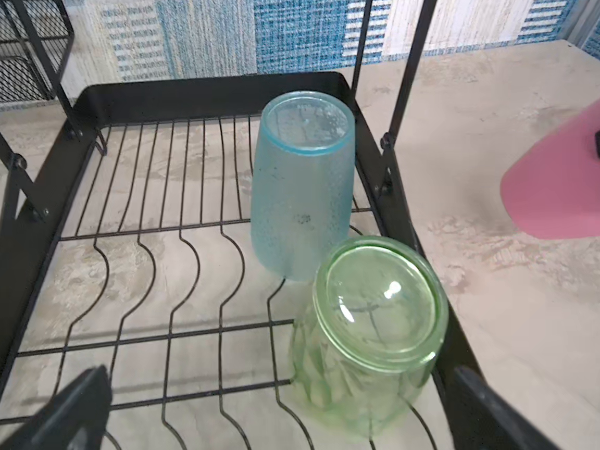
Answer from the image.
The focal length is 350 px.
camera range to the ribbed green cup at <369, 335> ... 16.5cm
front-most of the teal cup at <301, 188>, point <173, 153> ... The teal cup at <301, 188>
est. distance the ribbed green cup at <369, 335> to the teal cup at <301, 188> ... 8.6cm
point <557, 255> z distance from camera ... 33.7cm
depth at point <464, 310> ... 29.8cm
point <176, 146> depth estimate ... 38.1cm
